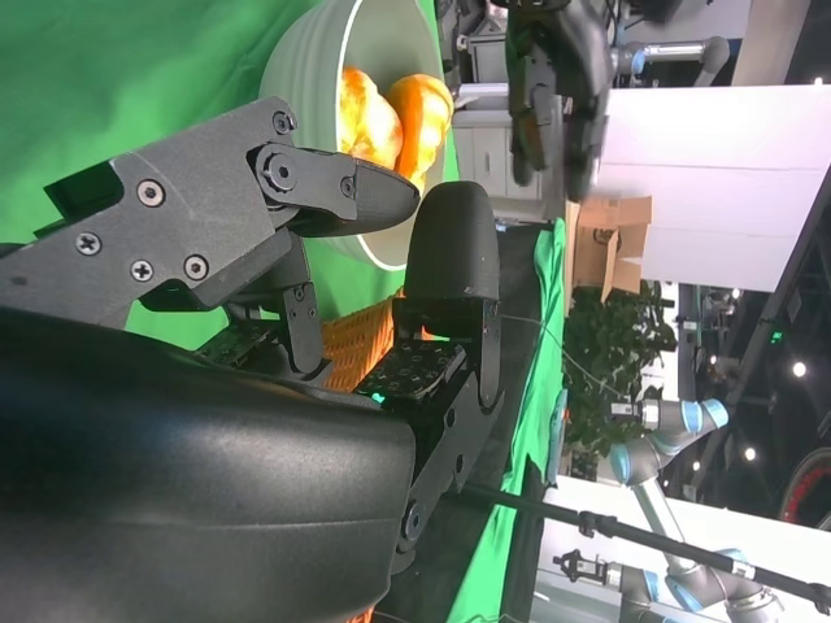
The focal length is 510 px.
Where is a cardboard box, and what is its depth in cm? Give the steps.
Location: (607, 230)
Edge pixels: (608, 199), (608, 295)
Span in the image = 295 - 199 = 96 px
True span: about 47.2 cm
Distance from the camera = focal length * true span / span in the image = 510 * 47.2 / 96 = 250.8 cm
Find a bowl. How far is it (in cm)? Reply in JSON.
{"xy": [382, 38], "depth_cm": 38.4}
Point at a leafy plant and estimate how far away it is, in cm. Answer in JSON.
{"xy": [616, 338], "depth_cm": 442.1}
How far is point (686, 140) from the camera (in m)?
2.29
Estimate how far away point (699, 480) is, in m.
5.12
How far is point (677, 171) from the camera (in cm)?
239.6
